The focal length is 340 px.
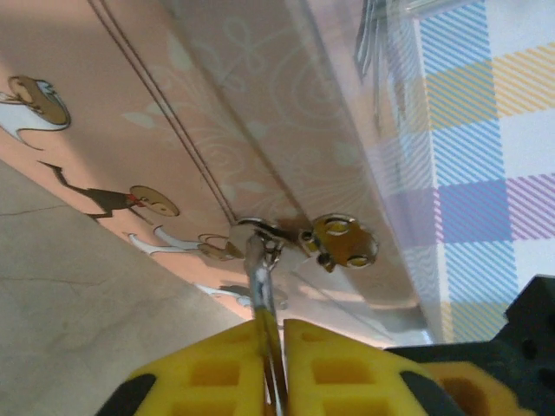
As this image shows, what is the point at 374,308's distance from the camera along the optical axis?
11.1cm

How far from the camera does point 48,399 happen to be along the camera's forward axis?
0.088 metres

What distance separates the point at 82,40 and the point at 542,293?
0.137 metres

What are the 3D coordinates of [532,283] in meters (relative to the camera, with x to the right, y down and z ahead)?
(0.086, 0.025, 0.112)

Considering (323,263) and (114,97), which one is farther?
(323,263)

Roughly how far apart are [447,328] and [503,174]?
242mm

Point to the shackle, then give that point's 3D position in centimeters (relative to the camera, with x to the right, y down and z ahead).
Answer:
(260, 277), at (-0.3, 1.6, 8.1)

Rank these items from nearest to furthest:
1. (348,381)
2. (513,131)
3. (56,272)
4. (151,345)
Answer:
(348,381)
(56,272)
(151,345)
(513,131)

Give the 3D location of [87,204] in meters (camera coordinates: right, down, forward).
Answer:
(-0.052, -0.001, 0.095)

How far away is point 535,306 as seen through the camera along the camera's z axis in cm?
10.9

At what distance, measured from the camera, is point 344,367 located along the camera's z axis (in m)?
0.070

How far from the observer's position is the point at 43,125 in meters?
0.068

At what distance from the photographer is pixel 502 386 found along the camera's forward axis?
0.088 metres

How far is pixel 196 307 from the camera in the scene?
0.460ft

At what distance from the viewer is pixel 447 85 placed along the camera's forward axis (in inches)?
20.37

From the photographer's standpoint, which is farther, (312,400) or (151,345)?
(151,345)

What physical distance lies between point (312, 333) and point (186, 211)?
42 millimetres
